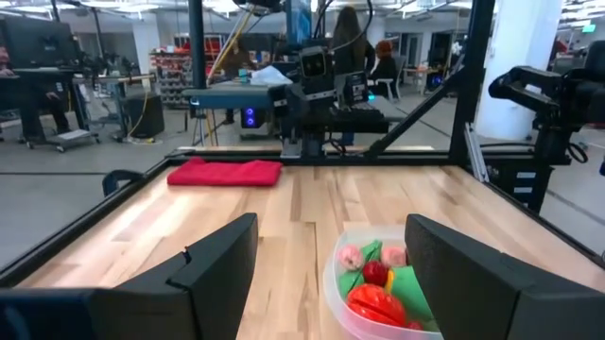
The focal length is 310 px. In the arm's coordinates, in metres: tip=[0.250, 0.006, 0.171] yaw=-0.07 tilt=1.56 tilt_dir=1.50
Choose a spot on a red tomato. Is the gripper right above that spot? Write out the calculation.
Red tomato: at (372, 303)
Going straight down, the gripper lands: below the image
Offset right in the image ≈ 0.051 m
Offset up in the image ≈ 0.121 m
Image right, in the arm's axes = (cos(yaw), sin(yaw)) = (cos(-0.07), sin(-0.07)) = (0.998, -0.070)
Image up, in the arm's axes = (-sin(yaw), cos(yaw)) = (0.070, 0.998)
Move = offset right × image right + offset up × image up = 0.051 × (0.998, -0.070) + 0.121 × (0.070, 0.998) = (0.059, 0.117) m
New position = tip + move = (0.250, 0.006) + (0.059, 0.117) = (0.309, 0.123) m
Length of the move = √(0.059² + 0.117²) = 0.131 m
Lined up (within 0.02 m)? 0.131 ≥ 0.02, so no
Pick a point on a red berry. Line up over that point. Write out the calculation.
Red berry: at (374, 269)
Going straight down, the gripper lands: below the image
Offset right in the image ≈ 0.065 m
Offset up in the image ≈ 0.177 m
Image right, in the arm's axes = (cos(yaw), sin(yaw)) = (cos(-0.07), sin(-0.07)) = (0.998, -0.070)
Image up, in the arm's axes = (-sin(yaw), cos(yaw)) = (0.070, 0.998)
Move = offset right × image right + offset up × image up = 0.065 × (0.998, -0.070) + 0.177 × (0.070, 0.998) = (0.077, 0.172) m
New position = tip + move = (0.250, 0.006) + (0.077, 0.172) = (0.327, 0.178) m
Length of the move = √(0.077² + 0.172²) = 0.188 m
Lined up to begin with (within 0.02 m)? 0.188 ≥ 0.02, so no
